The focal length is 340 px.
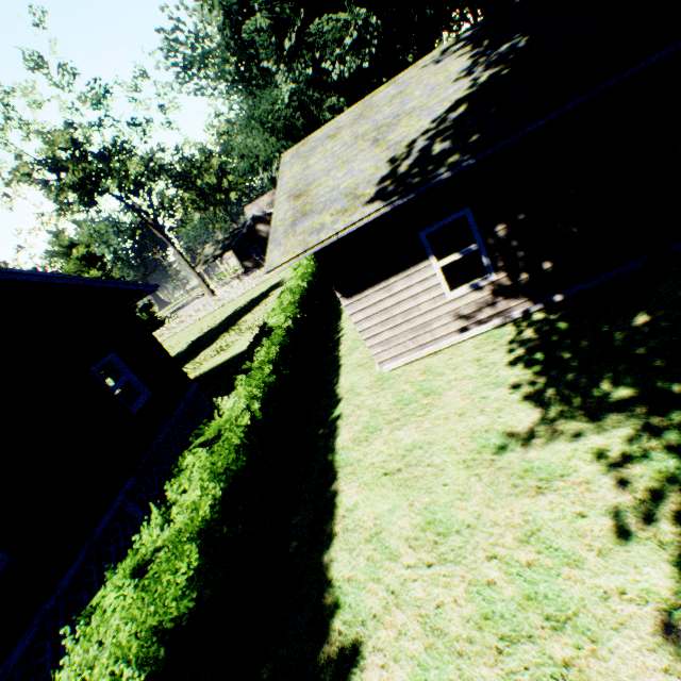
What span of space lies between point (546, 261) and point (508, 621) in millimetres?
6088

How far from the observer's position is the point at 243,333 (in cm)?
2030

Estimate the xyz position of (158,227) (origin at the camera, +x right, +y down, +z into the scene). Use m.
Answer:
(-18.86, -11.71, 35.19)

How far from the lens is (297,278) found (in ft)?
52.0

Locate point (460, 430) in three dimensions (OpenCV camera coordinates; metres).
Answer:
(1.97, 1.48, 5.61)

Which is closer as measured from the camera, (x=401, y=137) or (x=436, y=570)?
(x=436, y=570)

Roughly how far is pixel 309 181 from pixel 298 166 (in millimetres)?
1635

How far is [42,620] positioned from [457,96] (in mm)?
11538

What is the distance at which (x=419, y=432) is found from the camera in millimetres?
6043

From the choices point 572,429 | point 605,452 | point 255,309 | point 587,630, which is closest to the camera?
point 587,630

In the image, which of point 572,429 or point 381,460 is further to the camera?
point 381,460

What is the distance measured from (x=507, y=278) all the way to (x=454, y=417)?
3.20 metres

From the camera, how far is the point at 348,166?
286 inches

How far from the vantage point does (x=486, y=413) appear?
5.62 meters

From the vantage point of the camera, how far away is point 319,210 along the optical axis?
6570 millimetres

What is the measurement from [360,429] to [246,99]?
17934mm

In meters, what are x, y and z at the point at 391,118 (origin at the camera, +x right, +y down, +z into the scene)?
(1.16, -5.08, 7.80)

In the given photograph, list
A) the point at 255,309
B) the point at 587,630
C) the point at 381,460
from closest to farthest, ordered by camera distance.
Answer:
the point at 587,630 < the point at 381,460 < the point at 255,309

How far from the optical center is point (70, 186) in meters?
28.2

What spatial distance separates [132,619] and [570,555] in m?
4.45

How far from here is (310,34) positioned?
1446 centimetres

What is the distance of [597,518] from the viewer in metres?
3.63

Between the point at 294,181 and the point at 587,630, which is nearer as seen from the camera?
the point at 587,630
